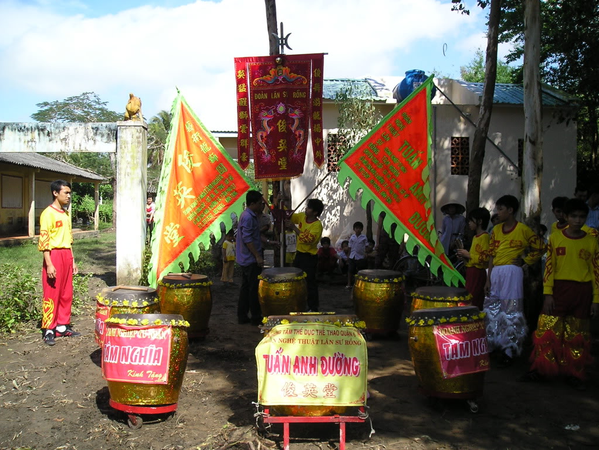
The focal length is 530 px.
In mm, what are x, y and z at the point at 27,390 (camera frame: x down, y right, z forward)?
(1548, -2552, 4935)

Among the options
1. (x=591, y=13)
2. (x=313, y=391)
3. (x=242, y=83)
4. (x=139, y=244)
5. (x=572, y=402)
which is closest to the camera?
(x=313, y=391)

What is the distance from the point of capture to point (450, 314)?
4.15 meters

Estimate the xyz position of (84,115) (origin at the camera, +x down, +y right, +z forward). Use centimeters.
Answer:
(-801, -1575, 3851)

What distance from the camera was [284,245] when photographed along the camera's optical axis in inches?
302

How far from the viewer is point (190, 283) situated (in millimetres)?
6368

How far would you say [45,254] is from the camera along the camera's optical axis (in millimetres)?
6193

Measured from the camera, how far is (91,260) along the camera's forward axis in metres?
14.9

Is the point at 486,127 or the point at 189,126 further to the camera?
the point at 486,127

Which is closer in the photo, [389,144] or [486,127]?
[389,144]

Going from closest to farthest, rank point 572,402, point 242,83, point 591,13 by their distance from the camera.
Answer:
point 572,402 < point 242,83 < point 591,13

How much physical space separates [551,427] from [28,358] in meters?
5.35

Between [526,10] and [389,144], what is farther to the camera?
[526,10]

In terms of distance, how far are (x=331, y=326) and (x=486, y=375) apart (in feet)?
7.79

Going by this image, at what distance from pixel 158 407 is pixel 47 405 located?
1232 mm

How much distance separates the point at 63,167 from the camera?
1037 inches

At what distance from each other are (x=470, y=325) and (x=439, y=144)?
11.1m

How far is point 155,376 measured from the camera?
3.93 metres

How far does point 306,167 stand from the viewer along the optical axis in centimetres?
1425

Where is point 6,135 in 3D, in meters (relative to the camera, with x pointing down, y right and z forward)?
(-1.60, -5.23, 9.41)

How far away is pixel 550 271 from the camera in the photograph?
4.97m

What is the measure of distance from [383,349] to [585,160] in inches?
699

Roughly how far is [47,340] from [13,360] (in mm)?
595
